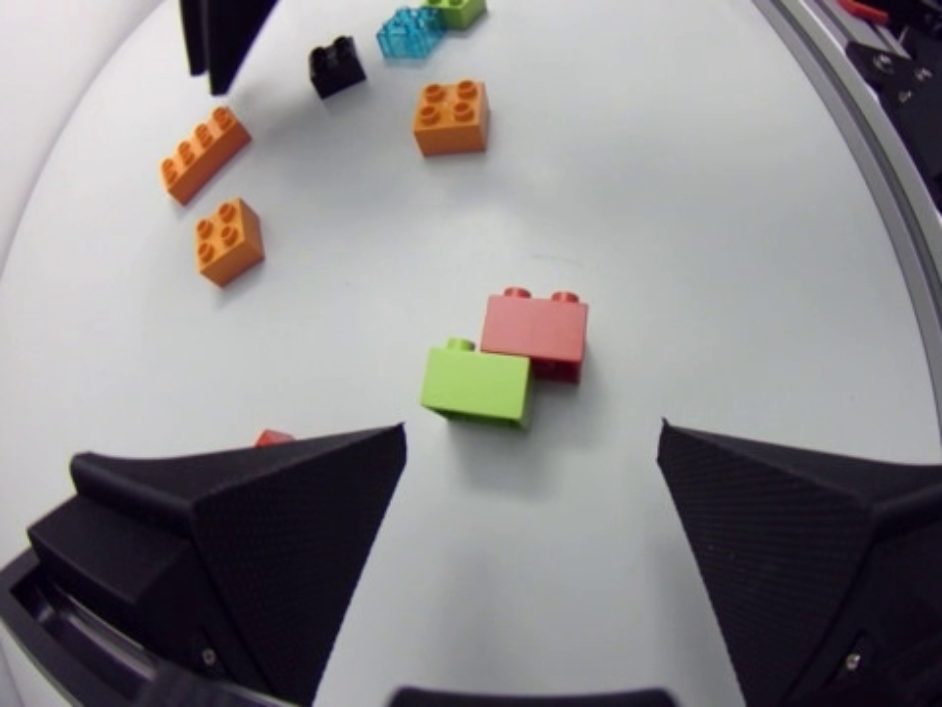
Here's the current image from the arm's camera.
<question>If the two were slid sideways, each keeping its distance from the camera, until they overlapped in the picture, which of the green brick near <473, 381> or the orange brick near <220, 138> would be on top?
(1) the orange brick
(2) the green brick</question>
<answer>2</answer>
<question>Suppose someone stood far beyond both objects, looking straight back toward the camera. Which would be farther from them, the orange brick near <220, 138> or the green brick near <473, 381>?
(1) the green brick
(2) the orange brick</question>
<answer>1</answer>
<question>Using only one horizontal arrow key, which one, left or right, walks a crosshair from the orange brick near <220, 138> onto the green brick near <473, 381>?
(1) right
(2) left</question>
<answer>1</answer>
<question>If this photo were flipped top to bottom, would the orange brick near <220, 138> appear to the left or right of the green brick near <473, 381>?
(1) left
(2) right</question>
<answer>1</answer>
